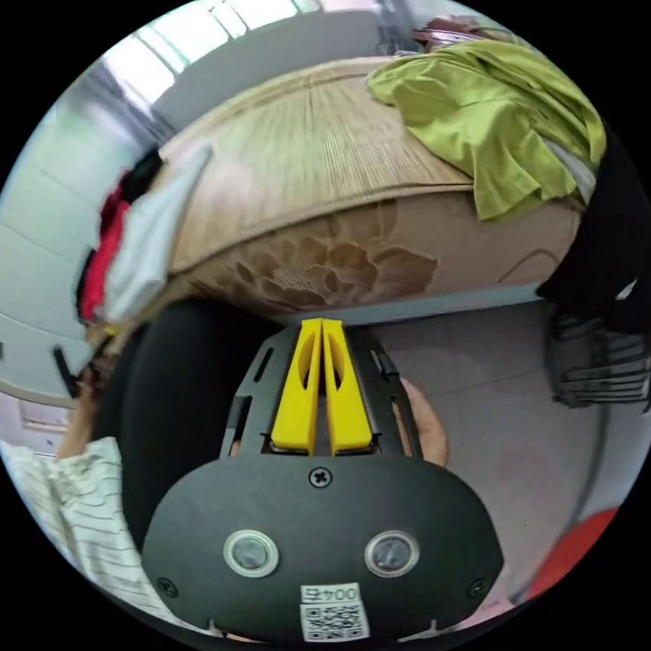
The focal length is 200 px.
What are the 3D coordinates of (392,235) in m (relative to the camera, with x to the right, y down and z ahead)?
(0.073, -0.097, 0.194)

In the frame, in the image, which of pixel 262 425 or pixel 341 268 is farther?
pixel 341 268

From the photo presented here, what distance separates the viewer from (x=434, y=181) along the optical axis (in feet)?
0.488

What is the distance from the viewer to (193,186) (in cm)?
31.6

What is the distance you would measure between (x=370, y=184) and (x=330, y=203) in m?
0.049

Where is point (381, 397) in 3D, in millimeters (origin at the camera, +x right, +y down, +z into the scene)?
(22, 28, 73)

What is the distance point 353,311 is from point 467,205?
22.0cm

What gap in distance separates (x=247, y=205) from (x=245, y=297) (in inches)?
5.45

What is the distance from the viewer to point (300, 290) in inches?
10.87

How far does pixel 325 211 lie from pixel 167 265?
26.7 centimetres

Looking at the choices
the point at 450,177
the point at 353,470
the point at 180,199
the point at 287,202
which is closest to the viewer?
the point at 353,470

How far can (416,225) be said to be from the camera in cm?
18.0

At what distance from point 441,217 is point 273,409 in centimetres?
22.3

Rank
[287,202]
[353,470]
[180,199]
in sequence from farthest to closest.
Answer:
[180,199] > [287,202] > [353,470]

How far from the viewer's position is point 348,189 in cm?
18.7

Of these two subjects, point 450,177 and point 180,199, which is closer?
point 450,177

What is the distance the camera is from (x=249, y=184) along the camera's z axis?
0.254 metres

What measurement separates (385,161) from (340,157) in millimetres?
69

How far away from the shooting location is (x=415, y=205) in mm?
163

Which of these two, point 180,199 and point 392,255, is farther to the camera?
point 180,199

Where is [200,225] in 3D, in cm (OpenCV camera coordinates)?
(-21.0, -16.9, 26.7)

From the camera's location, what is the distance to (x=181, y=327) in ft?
0.798

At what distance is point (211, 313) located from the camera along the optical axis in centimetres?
27.8
